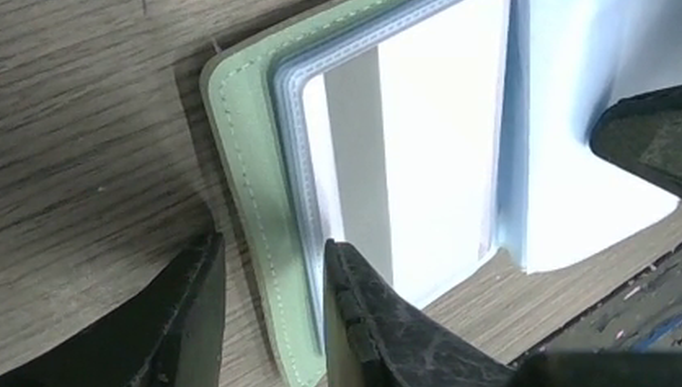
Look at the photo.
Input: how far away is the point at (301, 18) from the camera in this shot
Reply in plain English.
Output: Seen from the camera, the point at (301, 18) lies at a depth of 12.9 centimeters.
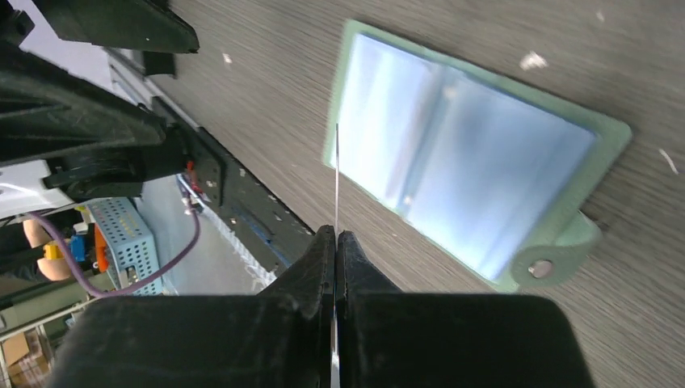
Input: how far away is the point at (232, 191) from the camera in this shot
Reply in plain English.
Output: Seen from the camera, the point at (232, 191) lies at a depth of 41.5 centimeters.
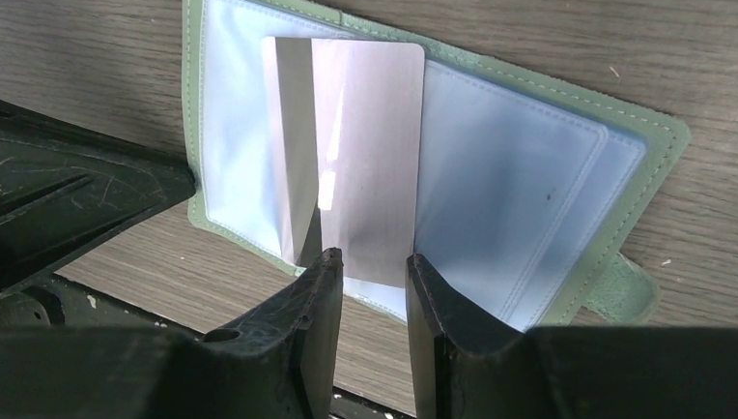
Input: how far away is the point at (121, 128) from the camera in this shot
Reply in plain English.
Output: Seen from the camera, the point at (121, 128) lies at a depth of 19.2 centimeters.
